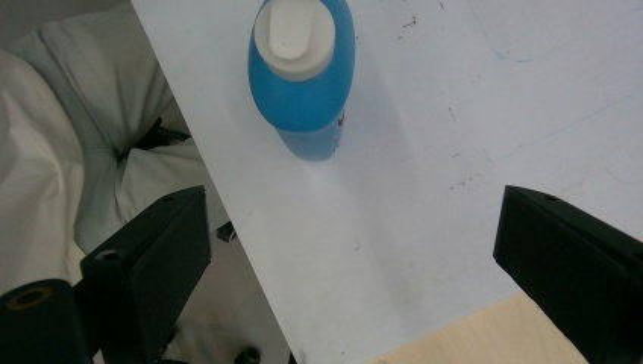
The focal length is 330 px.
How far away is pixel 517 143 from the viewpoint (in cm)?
31.1

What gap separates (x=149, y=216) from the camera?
7.8 centimetres

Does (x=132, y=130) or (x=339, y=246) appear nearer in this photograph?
(x=339, y=246)

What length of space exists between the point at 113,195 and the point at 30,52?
0.752 ft

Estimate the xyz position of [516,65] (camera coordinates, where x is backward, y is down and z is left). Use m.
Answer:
(-0.312, -0.110, -0.186)

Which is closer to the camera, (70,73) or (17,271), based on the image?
(17,271)

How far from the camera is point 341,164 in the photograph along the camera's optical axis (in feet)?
1.04

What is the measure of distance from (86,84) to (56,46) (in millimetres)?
65

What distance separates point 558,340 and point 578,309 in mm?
314

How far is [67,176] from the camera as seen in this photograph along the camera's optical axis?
390 millimetres

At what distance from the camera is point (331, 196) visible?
317 millimetres

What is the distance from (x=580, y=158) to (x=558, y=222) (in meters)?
0.30

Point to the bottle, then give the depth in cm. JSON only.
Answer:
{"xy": [303, 72], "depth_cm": 13.6}

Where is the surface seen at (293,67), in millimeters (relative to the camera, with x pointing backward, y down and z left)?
(-133, -46, 11)

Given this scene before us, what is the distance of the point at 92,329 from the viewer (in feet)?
0.20

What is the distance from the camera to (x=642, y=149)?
30.6 cm

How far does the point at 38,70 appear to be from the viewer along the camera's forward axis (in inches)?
17.28

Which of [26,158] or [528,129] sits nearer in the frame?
[528,129]
